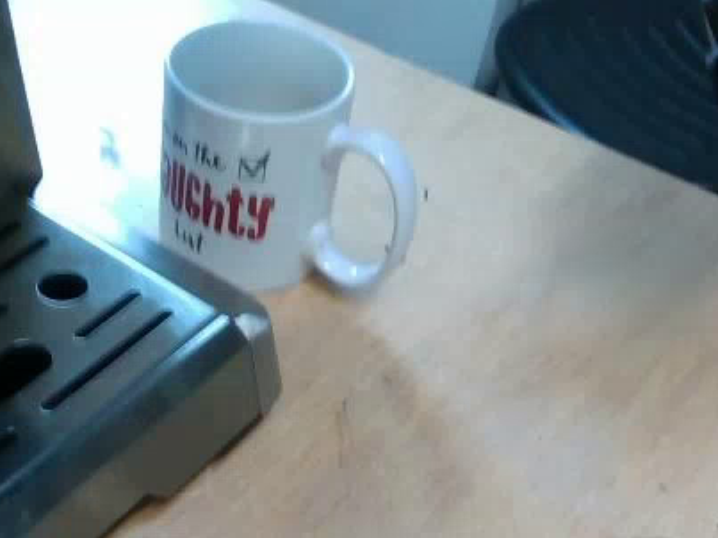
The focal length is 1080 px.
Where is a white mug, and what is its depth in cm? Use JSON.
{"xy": [259, 146], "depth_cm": 43.2}
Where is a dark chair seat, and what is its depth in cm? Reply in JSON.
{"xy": [642, 68], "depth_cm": 103.2}
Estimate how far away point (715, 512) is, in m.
0.43
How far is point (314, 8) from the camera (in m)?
1.43
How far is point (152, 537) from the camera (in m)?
0.39
